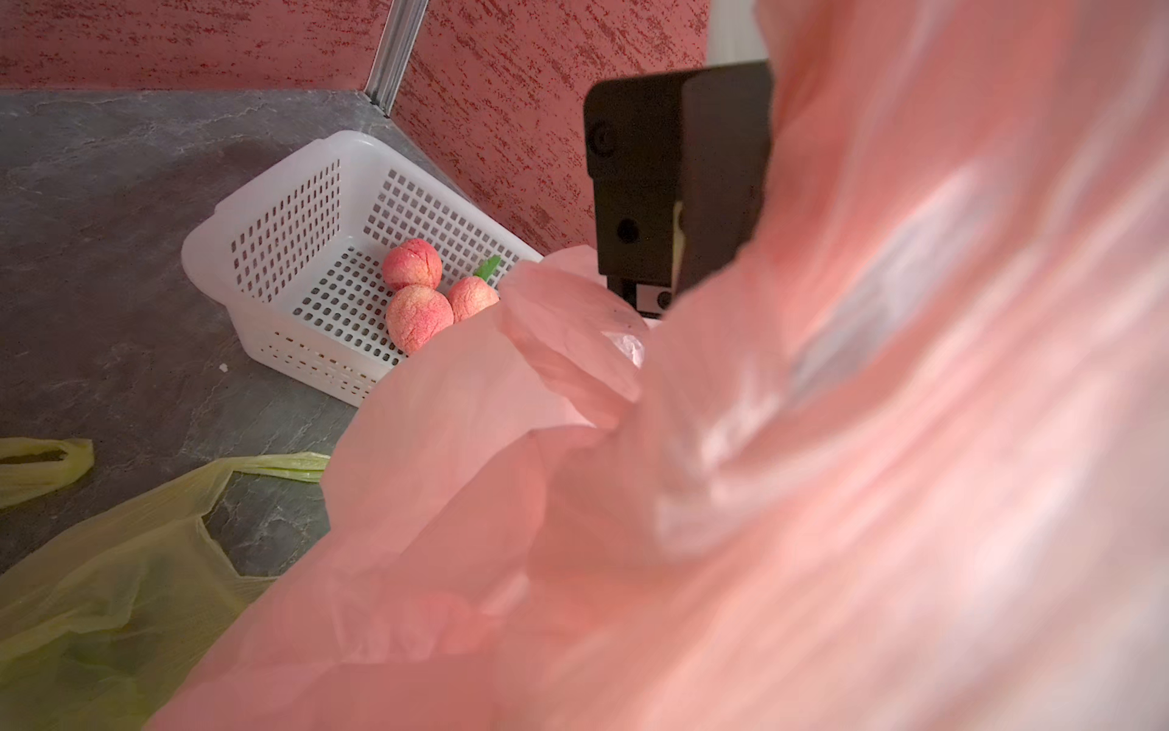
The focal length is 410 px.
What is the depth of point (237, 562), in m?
0.273
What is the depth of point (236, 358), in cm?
33.7
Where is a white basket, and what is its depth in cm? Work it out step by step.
Location: (290, 247)
Opposite edges: (241, 342), (439, 183)
Span in the image = √((439 - 241)² + (342 - 183)²) = 254 px
Physical span ≈ 24.7 cm
Depth = focal length × physical span / span in the image = 410 × 24.7 / 254 = 39.9 cm
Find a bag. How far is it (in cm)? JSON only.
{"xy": [119, 602], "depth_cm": 21.7}
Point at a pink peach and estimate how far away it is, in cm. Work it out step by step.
Location: (420, 313)
Opposite edges: (389, 334), (441, 294)
Span in the image = √((441 - 389)² + (334 - 294)²) = 66 px
Physical span ≈ 6.2 cm
Depth = focal length × physical span / span in the image = 410 × 6.2 / 66 = 38.5 cm
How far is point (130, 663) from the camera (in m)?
0.216
